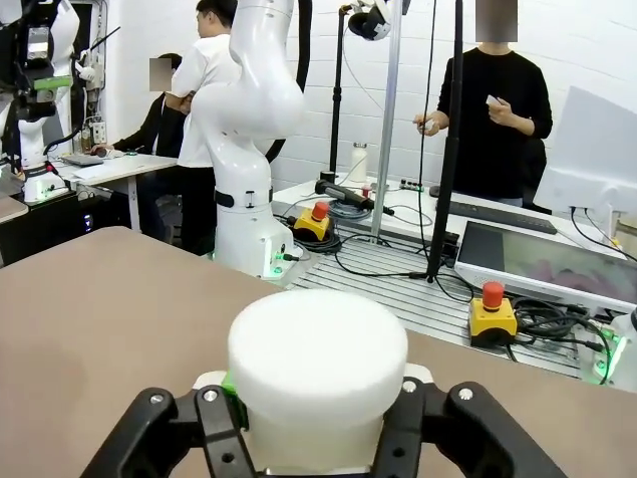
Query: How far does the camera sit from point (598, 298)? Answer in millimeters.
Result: 596 mm
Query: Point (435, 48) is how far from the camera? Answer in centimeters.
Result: 213.1 cm
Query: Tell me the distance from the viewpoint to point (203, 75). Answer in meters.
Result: 1.412 m
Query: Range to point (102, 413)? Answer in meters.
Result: 0.238 m
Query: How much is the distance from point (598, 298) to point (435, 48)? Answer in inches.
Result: 82.3 in
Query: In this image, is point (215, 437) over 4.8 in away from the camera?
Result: no
